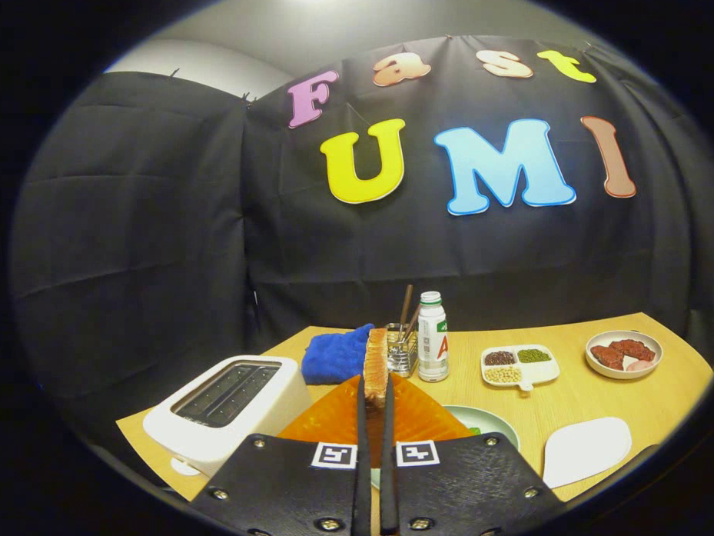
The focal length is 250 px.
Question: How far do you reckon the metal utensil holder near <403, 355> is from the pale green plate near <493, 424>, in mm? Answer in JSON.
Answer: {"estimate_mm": 259}

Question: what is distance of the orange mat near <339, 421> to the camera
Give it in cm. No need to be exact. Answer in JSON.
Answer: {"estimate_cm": 9}

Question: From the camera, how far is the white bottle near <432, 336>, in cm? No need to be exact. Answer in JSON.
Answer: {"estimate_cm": 42}

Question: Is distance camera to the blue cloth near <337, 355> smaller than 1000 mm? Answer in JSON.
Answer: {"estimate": true}

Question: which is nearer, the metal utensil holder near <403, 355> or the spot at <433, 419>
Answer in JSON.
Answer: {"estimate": "spot at <433, 419>"}

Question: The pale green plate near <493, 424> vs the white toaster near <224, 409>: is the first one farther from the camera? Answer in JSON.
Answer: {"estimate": true}

